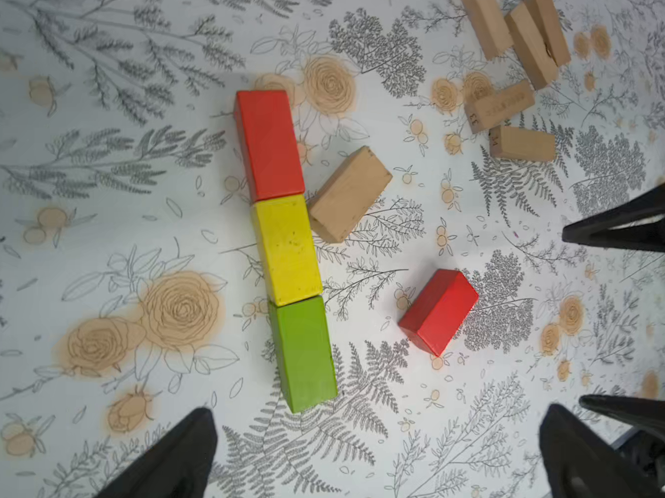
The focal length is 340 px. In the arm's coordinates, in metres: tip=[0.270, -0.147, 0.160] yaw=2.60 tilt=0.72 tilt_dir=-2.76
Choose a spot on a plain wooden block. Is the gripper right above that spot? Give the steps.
Plain wooden block: at (348, 193)
Where the gripper would land: (281, 340)
Error right in the picture ≈ 0.040 m
Error up in the picture ≈ 0.085 m
Picture right, in the arm's axes = (cos(yaw), sin(yaw)) = (cos(2.60), sin(2.60)) = (-0.857, 0.516)
Picture up, in the arm's axes = (-sin(yaw), cos(yaw)) = (-0.516, -0.857)
Move = error right × picture right + error up × picture up = 0.040 × (-0.857, 0.516) + 0.085 × (-0.516, -0.857) = (-0.078, -0.052) m
Goal = tip + move = (0.270, -0.147) + (-0.078, -0.052) = (0.192, -0.199) m
Length of the move = √((-0.078)² + (-0.052)²) = 0.094 m
Lined up (within 0.02 m)? 0.094 ≥ 0.02, so no
